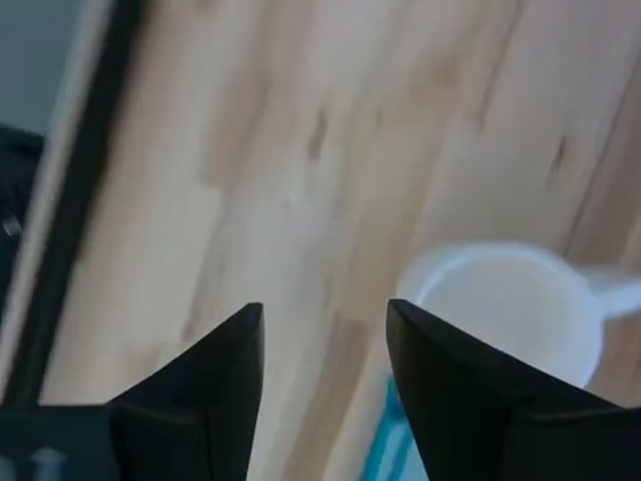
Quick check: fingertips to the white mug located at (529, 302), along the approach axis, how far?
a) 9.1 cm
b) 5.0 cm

a)

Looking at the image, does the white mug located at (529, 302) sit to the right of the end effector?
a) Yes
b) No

a)

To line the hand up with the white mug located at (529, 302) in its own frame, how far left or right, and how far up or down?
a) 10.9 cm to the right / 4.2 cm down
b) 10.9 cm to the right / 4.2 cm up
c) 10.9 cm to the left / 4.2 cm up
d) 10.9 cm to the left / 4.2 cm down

a)

